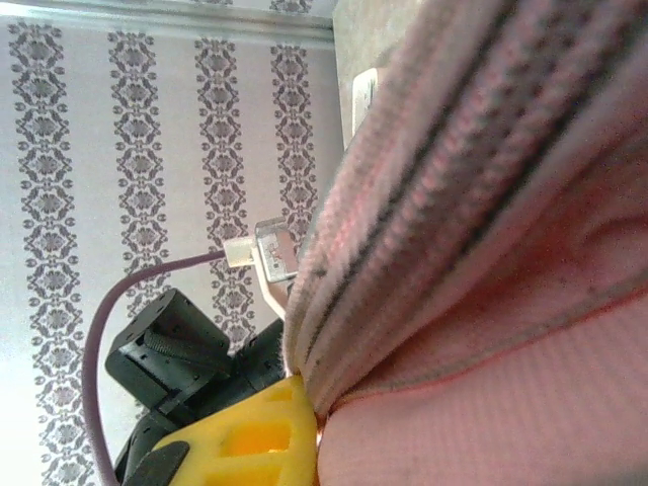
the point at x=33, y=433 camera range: 23.5in
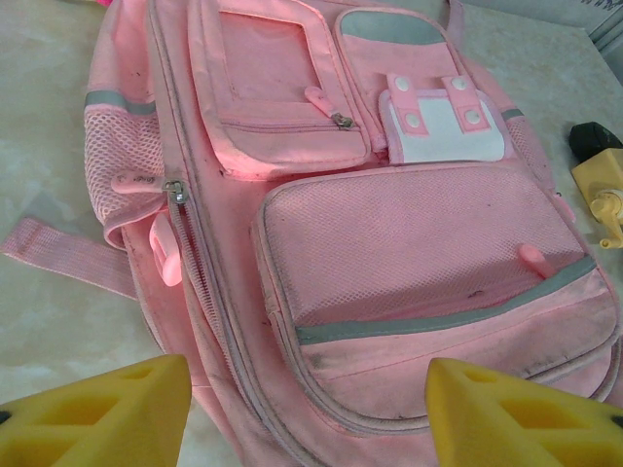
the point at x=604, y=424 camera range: 2.4in
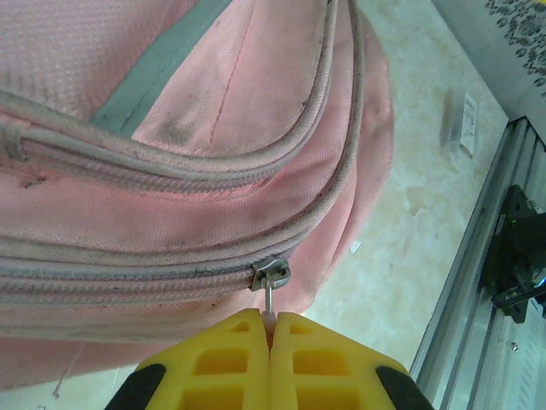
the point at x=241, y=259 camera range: 3.8in
